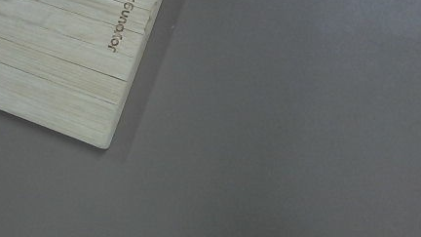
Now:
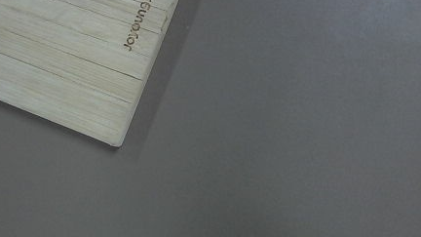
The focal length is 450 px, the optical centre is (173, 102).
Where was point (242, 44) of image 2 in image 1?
[227, 42]
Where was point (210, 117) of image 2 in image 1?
[197, 117]
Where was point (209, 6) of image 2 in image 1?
[193, 4]
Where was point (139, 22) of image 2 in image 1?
[123, 23]
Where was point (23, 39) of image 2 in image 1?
[10, 43]
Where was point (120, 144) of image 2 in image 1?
[107, 146]
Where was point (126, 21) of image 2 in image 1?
[109, 23]
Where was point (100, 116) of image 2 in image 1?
[86, 118]
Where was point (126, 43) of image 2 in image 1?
[110, 44]
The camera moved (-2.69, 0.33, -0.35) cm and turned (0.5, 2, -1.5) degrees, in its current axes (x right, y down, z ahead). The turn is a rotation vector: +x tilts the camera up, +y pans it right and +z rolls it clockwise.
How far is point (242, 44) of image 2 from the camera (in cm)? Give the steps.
Match in image 1: (227, 42)
Lens distortion: small
Without the rotation = (227, 42) rotated by (-0.5, -2, 1.5) degrees = (213, 47)
Shift in x = 213 − 242 = -29 px
Pixels from centre = 213 − 173 = 40 px
Depth = (focal length × move right − pixels from centre × move ahead) / shift = (450 × (-2.69) − 40 × (-0.35)) / (-29) = (-1210.5 − (-14)) / (-29) = -1196.5 / (-29) = 41.3 cm
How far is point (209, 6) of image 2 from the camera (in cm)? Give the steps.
Match in image 1: (193, 4)
Lens distortion: small
Without the rotation = (193, 4) rotated by (-0.5, -2, 1.5) degrees = (180, 9)
Shift in x = 180 − 209 = -29 px
Pixels from centre = 180 − 173 = 7 px
Depth = (focal length × move right − pixels from centre × move ahead) / shift = (450 × (-2.69) − 7 × (-0.35)) / (-29) = (-1210.5 − (-2.45)) / (-29) = -1208.05 / (-29) = 41.7 cm
